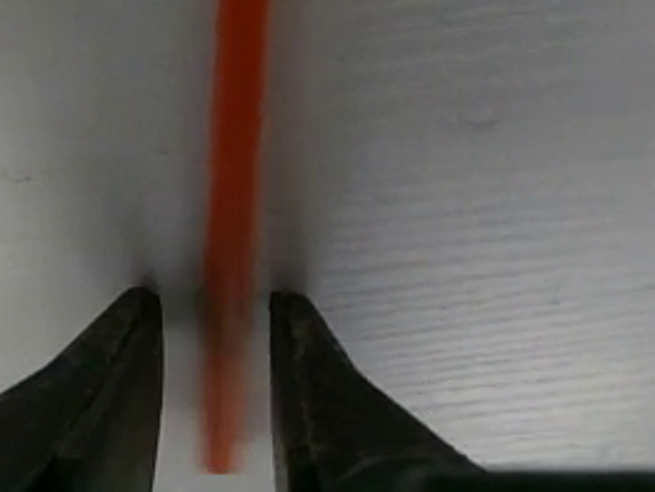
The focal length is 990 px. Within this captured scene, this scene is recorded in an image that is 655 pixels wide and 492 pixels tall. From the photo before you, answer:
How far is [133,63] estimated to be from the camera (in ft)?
0.368

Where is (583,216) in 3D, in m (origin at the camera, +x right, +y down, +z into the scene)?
(0.033, -0.004, 0.132)

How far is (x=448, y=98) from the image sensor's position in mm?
117

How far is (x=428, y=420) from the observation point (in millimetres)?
172

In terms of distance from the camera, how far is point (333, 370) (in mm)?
109

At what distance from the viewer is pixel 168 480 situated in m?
0.191

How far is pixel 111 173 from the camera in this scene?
0.414 ft

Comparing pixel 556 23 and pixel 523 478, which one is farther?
pixel 556 23

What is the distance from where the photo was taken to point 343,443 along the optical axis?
0.089 metres

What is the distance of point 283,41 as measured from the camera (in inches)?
4.32

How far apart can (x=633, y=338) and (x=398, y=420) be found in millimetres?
70

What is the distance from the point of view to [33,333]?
0.504 feet

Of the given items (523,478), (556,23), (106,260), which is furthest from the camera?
(106,260)

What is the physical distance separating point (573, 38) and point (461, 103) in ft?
0.049

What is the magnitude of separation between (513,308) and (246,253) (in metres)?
0.041

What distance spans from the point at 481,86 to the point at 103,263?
0.197ft

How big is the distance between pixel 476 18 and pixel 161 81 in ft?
0.121

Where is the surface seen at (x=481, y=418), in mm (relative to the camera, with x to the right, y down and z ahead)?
(26, 29, 172)

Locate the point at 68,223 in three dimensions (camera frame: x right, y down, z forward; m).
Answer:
(-0.036, -0.003, 0.134)

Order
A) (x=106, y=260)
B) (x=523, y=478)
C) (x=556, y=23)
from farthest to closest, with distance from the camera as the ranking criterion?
(x=106, y=260) > (x=556, y=23) > (x=523, y=478)

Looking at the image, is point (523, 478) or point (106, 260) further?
point (106, 260)

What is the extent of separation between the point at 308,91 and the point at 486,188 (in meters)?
0.028
